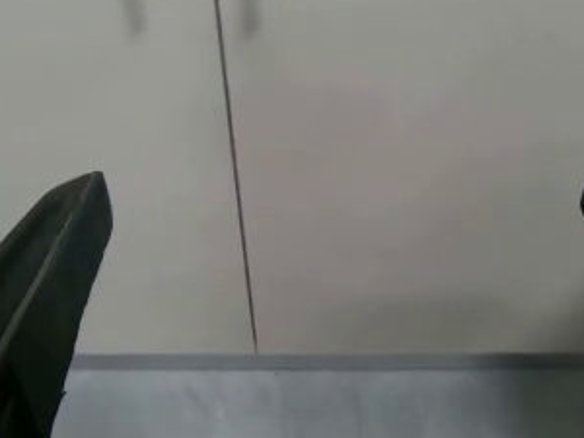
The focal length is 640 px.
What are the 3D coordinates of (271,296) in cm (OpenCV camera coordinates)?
(-2.2, 8.2, 67.1)

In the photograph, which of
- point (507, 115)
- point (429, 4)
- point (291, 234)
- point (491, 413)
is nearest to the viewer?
point (429, 4)

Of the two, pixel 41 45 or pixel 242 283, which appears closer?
pixel 41 45

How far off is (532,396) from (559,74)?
0.490 meters

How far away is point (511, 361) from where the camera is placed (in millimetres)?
843

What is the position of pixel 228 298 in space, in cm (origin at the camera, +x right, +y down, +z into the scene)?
(-6.6, 8.3, 67.0)

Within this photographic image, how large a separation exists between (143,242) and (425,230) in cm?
26.8

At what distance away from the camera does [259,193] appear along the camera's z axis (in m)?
0.566

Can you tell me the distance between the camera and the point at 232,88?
1.602 ft

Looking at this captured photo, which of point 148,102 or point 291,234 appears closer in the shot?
point 148,102

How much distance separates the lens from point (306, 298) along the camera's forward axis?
67.1 cm

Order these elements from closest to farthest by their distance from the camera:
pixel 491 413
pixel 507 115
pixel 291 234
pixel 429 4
pixel 429 4, pixel 507 115, pixel 291 234, pixel 491 413

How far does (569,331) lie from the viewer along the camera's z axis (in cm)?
71.9

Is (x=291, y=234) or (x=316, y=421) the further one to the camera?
(x=316, y=421)

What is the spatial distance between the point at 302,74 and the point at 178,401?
0.514m

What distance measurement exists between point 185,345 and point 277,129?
32.3 centimetres

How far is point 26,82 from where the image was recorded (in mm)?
482

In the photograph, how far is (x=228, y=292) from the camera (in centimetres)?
66.5

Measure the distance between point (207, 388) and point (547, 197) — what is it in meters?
0.500

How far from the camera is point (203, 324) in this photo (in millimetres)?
703

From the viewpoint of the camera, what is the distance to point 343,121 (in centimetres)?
51.2

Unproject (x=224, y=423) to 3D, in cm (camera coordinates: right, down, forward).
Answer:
(-8.5, 25.9, 80.6)

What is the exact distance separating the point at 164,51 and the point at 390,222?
258 millimetres
